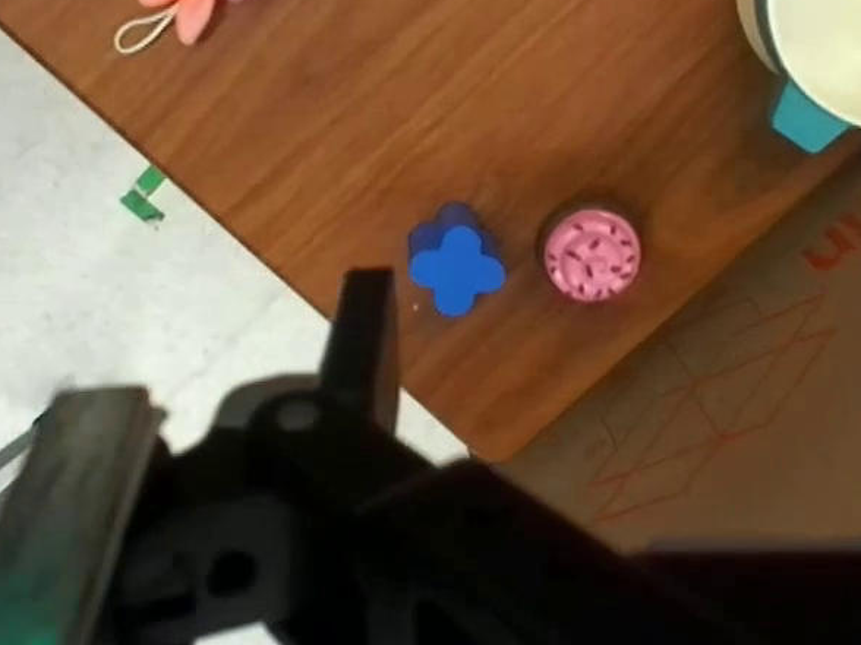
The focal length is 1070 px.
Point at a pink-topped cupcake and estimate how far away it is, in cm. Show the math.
Pixel: (589, 249)
Opposite edges: (542, 254), (640, 254)
Apparent span = 640 − 542 = 98 px
Physical span ≈ 4.4 cm
Distance from the camera = focal length × physical span / apparent span = 1070 × 4.4 / 98 = 48.0 cm
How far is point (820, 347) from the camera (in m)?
0.49
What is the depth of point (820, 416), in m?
0.47
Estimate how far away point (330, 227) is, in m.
0.51
